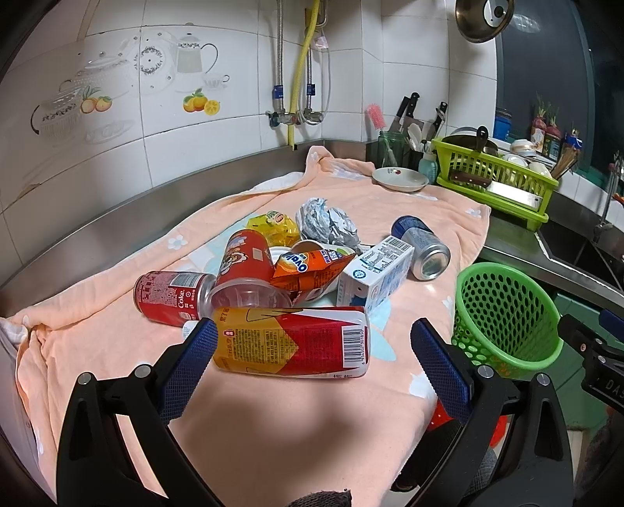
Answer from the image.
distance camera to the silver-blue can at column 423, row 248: 31.4 centimetres
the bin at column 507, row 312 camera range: 43.1 centimetres
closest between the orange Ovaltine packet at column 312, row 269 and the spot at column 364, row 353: the spot at column 364, row 353
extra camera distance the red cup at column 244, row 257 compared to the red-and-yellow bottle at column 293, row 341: 6.1 centimetres
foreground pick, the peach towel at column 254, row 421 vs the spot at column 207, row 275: the peach towel at column 254, row 421
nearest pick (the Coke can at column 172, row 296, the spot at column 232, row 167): the Coke can at column 172, row 296
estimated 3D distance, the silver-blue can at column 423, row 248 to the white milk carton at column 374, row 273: 10.7 centimetres
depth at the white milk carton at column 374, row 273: 25.9 centimetres
